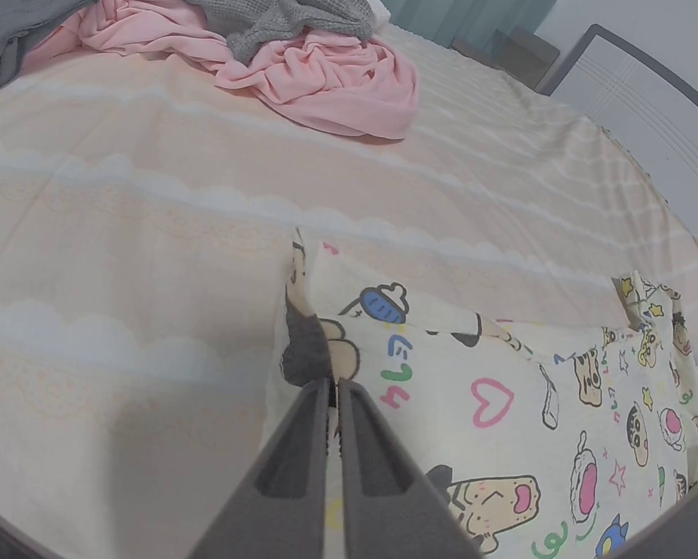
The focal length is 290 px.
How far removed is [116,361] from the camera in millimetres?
78

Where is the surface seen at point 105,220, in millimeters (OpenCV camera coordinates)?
(-102, -21, 96)

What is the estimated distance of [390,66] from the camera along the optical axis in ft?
0.613

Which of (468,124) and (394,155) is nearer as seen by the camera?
(394,155)

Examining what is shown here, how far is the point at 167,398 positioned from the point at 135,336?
0.024m

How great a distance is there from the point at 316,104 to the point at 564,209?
1.132 feet

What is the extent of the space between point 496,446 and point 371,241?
0.378 feet

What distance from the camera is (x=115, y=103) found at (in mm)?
126

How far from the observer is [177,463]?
7.2 cm

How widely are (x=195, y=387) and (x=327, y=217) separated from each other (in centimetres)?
10.1

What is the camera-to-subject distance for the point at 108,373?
7.5 centimetres

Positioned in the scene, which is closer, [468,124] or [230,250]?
[230,250]

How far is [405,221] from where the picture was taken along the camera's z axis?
0.568 ft

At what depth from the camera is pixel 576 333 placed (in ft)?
0.573

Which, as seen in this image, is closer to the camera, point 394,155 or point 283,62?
point 283,62

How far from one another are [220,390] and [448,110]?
404 millimetres

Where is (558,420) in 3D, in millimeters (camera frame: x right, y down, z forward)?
(116, 82, 136)

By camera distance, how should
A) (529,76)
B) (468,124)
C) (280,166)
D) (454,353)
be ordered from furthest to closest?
(529,76), (468,124), (280,166), (454,353)

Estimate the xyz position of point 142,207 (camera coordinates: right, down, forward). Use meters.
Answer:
(-0.090, -0.029, 0.106)

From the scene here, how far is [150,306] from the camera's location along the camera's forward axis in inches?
3.58

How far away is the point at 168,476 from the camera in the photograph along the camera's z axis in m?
0.069

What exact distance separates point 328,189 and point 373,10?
16.0 centimetres

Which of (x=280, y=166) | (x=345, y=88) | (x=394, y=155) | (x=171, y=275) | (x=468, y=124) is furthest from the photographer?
(x=468, y=124)
